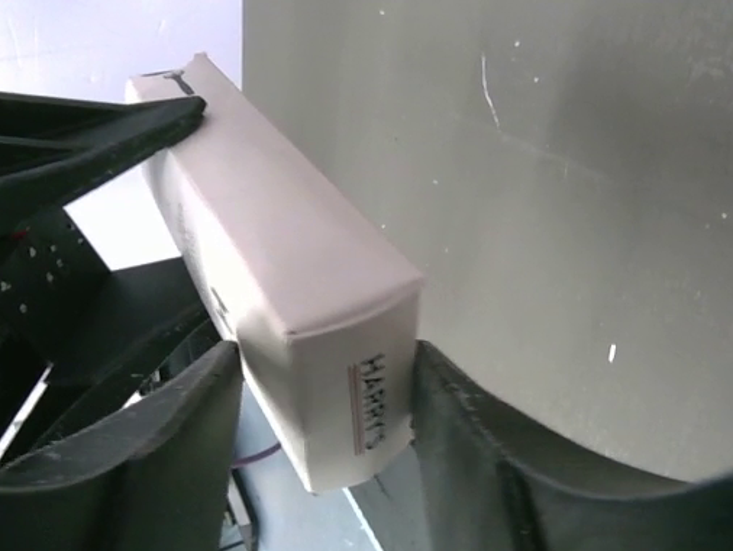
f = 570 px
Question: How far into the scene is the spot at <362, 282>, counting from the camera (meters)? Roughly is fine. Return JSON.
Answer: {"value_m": 0.11}

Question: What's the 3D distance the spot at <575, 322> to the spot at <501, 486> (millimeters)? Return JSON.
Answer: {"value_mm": 198}

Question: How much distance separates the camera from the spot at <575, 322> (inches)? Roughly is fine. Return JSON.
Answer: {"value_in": 10}

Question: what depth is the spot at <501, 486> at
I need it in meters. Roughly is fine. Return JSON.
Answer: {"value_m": 0.07}

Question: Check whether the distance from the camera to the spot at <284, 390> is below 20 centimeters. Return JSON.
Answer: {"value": true}

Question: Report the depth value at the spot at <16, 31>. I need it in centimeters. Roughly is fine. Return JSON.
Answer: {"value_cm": 59}

